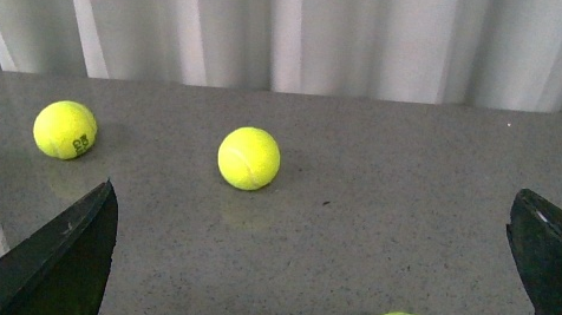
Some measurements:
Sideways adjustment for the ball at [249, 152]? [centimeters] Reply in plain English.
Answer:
To line the gripper up with the ball at [249, 152], it needs to move 2.8cm left.
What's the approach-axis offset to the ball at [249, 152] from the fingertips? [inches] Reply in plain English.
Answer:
To be level with the ball at [249, 152], the gripper must still advance 12.9in.
